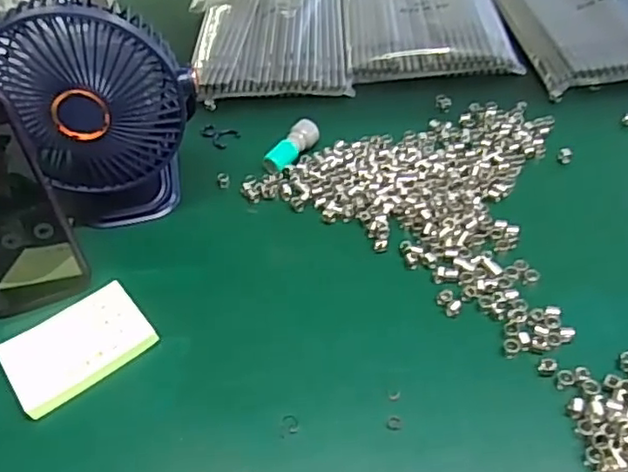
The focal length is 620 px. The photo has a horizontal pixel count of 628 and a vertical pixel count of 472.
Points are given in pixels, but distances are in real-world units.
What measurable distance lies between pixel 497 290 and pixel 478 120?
215 millimetres

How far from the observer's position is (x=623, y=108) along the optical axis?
60.5 cm

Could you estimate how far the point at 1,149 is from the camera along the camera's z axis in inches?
16.21

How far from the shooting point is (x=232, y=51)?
2.365 ft

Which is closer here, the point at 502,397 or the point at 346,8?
the point at 502,397

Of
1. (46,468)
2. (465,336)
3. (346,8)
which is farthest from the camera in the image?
(346,8)

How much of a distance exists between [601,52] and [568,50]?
0.033m

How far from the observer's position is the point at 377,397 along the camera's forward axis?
0.400 metres

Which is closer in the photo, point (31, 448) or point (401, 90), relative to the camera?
point (31, 448)

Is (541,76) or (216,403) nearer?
(216,403)

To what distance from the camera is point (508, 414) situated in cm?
38.5

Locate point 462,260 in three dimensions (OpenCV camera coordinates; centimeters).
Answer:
(11.3, 1.9, 46.8)

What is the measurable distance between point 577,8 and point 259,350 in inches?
22.29

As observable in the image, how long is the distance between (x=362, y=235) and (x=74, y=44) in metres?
0.262

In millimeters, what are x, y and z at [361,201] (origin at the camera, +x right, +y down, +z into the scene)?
(41, -30, 530)

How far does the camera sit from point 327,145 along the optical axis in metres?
0.590

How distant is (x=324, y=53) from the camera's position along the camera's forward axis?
699 mm

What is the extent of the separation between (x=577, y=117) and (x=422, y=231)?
0.740 feet

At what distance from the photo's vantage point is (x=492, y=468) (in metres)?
0.361

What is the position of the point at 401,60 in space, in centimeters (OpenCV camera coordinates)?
(9.7, -19.3, 68.1)

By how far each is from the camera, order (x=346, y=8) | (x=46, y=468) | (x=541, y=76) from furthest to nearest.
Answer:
(x=346, y=8)
(x=541, y=76)
(x=46, y=468)

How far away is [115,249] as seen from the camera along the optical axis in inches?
20.46

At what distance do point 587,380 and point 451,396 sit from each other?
86 mm
